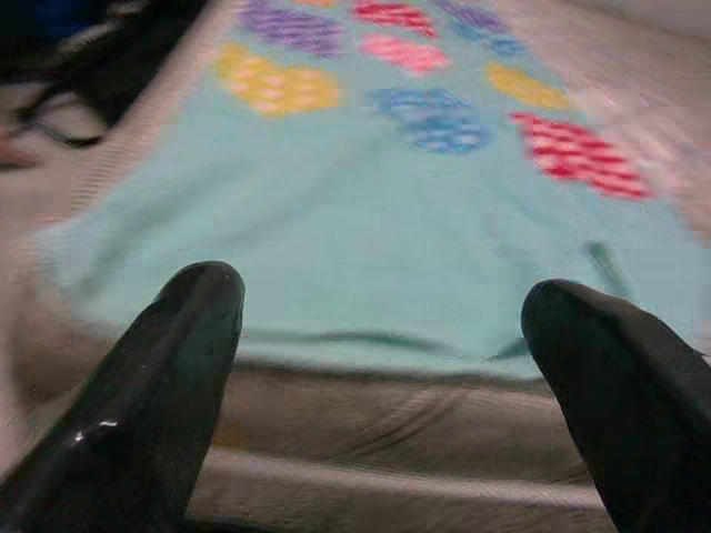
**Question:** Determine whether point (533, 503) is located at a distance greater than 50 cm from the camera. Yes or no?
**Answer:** no

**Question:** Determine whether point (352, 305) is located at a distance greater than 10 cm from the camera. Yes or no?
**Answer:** yes

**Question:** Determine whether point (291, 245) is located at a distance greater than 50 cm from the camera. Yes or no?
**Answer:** no

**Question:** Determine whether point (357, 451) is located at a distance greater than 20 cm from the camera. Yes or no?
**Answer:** yes

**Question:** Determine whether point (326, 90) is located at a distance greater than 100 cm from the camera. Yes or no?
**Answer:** no

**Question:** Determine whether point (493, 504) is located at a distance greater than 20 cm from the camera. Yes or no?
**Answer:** yes

